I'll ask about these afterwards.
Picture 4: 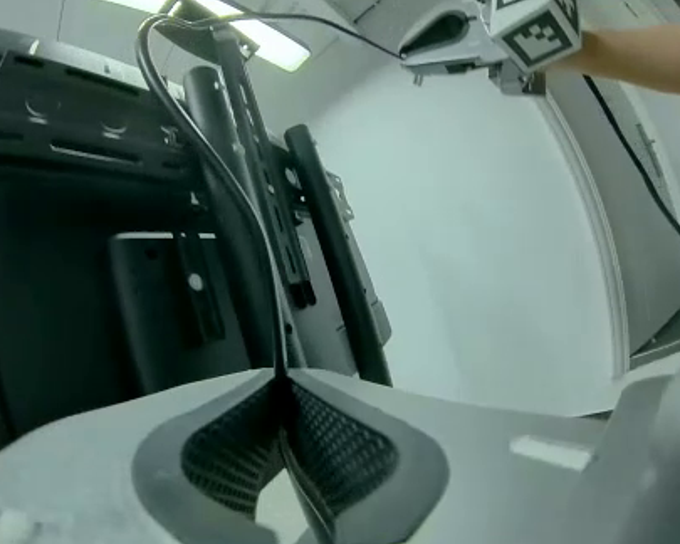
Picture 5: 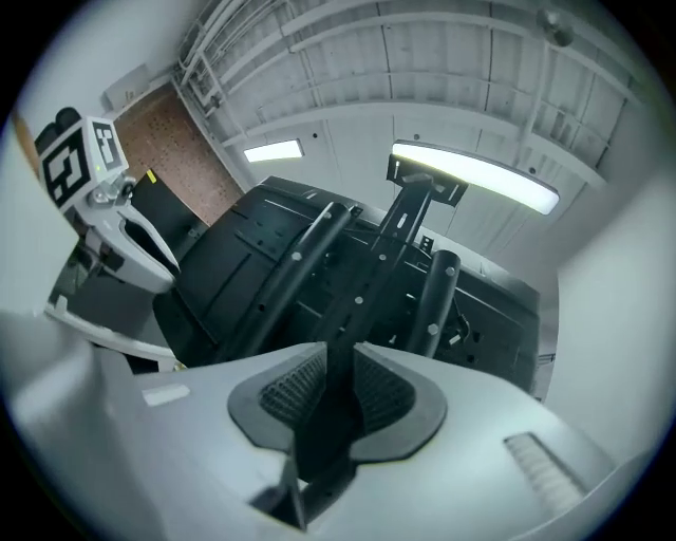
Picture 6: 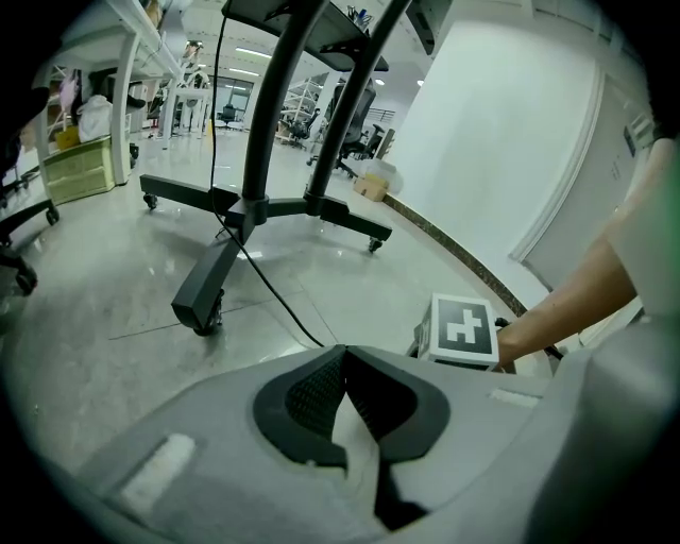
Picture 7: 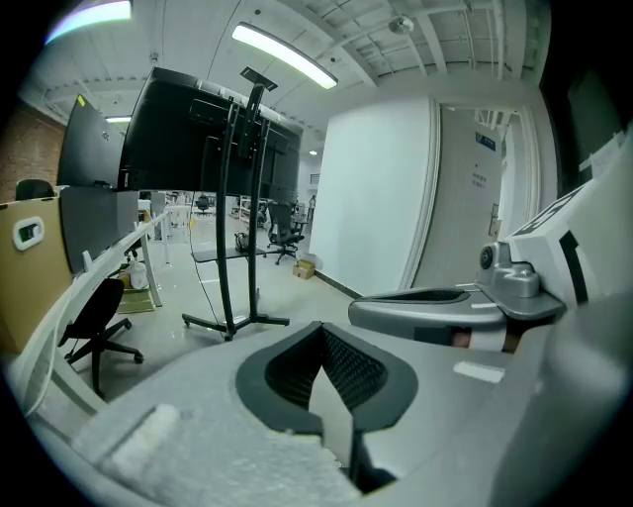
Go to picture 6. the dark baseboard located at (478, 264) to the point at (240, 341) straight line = 1436 mm.
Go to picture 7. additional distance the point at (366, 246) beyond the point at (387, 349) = 1523 mm.
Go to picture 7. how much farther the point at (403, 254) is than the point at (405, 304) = 1237 mm.
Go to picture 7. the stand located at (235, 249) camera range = 930 mm.
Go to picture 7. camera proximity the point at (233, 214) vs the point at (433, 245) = The point at (433, 245).
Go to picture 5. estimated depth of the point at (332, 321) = 236 mm.
